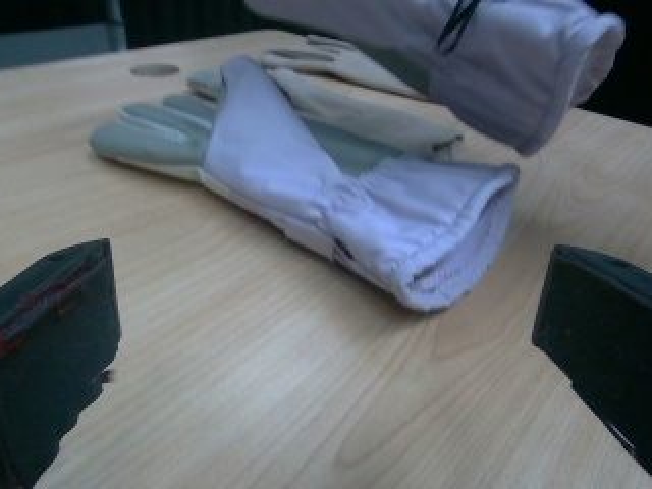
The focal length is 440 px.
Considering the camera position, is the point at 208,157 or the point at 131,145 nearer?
the point at 208,157

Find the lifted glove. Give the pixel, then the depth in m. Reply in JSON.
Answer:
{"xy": [504, 62], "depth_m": 0.207}

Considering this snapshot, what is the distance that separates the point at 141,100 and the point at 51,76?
0.117m

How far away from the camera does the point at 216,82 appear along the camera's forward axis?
37.3 centimetres

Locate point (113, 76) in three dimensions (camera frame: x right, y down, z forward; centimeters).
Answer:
(-20.8, -16.4, 41.3)

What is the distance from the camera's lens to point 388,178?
21.9 cm

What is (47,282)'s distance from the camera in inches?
2.56

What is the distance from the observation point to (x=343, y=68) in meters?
0.446

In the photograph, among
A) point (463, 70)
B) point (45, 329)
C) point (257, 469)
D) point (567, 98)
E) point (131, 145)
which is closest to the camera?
point (45, 329)

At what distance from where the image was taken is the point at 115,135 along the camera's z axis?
26.4cm

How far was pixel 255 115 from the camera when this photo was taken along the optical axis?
0.802 feet

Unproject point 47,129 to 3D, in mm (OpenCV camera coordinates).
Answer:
(-203, -84, 304)

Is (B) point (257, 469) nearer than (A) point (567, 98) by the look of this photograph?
Yes

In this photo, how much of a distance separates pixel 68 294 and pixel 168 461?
8.3 centimetres

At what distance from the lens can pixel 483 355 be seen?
176mm

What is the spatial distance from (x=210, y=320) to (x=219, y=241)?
0.177 feet

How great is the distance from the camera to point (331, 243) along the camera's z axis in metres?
0.197

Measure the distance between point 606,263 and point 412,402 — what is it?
9.1 cm
